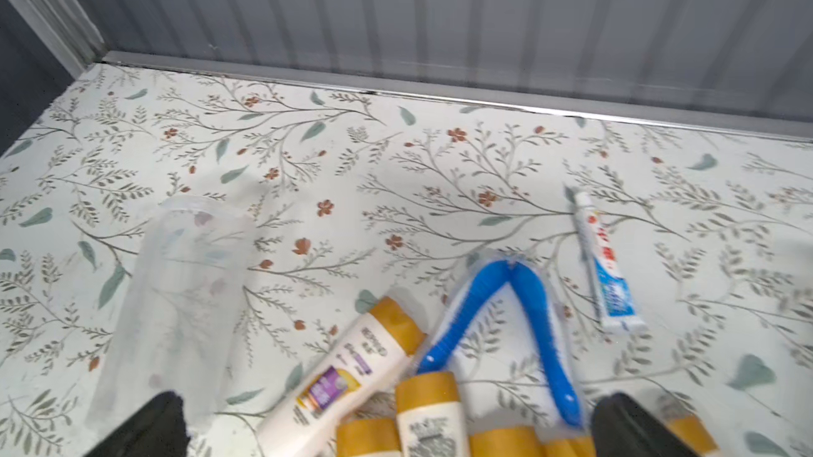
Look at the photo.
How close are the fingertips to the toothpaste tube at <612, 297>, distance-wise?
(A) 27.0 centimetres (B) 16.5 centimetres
(A) 27.0 centimetres
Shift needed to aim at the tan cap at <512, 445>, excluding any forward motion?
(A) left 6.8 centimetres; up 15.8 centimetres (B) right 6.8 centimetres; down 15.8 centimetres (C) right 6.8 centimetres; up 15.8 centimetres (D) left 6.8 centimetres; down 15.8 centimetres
(B) right 6.8 centimetres; down 15.8 centimetres
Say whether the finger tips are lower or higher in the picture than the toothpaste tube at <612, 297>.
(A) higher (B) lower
(B) lower
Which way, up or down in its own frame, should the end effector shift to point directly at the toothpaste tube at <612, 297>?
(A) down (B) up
(A) down
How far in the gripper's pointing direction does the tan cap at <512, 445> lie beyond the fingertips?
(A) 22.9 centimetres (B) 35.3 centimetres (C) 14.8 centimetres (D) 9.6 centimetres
(D) 9.6 centimetres
